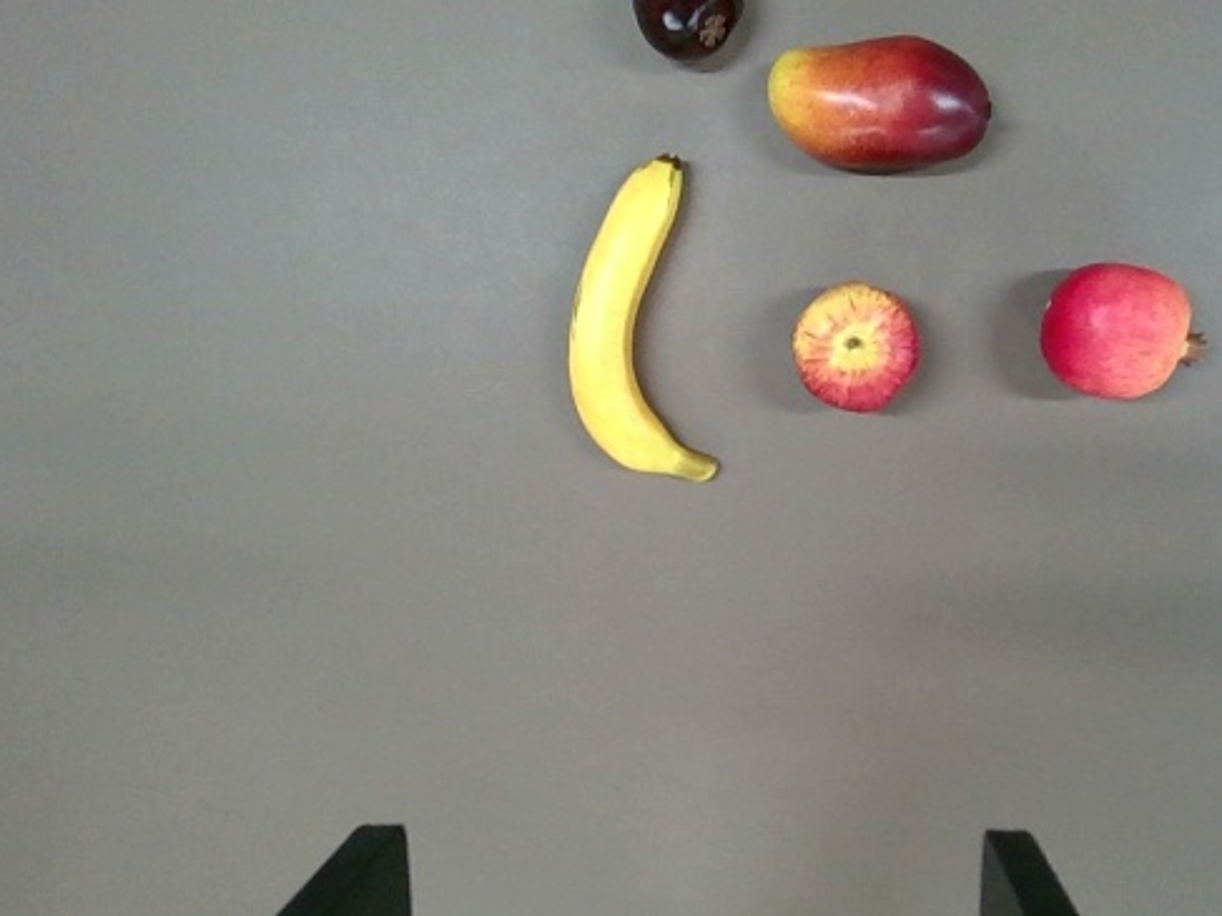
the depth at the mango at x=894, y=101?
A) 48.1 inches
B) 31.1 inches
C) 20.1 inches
C)
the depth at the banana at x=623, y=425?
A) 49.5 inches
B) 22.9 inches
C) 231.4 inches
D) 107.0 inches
B)
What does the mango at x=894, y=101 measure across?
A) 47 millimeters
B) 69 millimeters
B)
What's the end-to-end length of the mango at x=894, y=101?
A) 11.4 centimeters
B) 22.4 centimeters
A)
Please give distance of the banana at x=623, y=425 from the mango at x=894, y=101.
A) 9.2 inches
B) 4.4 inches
A)
